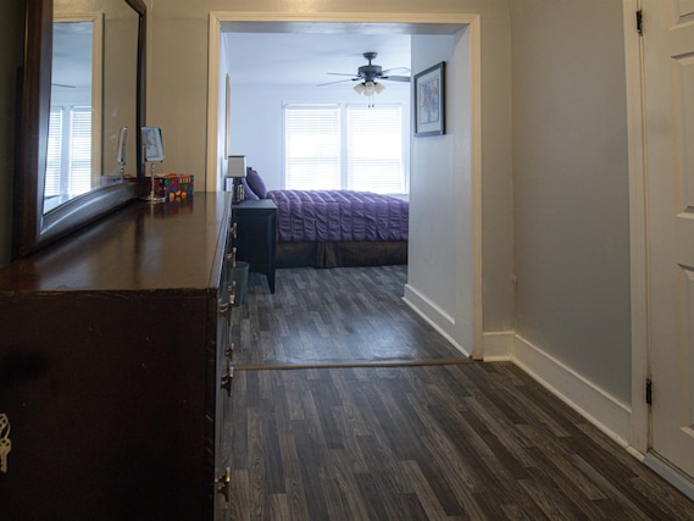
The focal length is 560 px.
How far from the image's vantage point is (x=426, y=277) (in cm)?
409

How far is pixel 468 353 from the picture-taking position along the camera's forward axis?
322 centimetres

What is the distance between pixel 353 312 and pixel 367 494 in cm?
246

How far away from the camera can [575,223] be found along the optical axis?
8.19 feet

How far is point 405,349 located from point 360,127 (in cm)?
669

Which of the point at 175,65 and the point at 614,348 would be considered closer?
the point at 614,348

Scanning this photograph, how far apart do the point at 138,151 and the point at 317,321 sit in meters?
1.92

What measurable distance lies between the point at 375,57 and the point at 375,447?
5731 mm

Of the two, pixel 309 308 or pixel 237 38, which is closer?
pixel 309 308

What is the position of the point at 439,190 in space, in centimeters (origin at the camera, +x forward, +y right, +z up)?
(371, 61, 46)

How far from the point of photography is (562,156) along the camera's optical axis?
8.50 feet

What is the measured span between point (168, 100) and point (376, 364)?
1.80 meters

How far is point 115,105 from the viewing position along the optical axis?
197cm

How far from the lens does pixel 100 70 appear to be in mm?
1706

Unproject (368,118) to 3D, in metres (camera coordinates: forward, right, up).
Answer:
(9.47, 0.37, 2.38)

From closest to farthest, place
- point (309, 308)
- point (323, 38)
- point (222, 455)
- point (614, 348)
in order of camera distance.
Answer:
1. point (222, 455)
2. point (614, 348)
3. point (309, 308)
4. point (323, 38)

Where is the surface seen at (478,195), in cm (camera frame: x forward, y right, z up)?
(310, 72, 35)

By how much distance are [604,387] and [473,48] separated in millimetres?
1877

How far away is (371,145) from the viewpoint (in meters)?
9.51

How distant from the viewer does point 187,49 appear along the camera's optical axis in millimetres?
2965

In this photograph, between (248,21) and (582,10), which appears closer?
(582,10)

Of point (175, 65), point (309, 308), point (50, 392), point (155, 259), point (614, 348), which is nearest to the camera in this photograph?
point (50, 392)

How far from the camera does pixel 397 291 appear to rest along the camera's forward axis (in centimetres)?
501
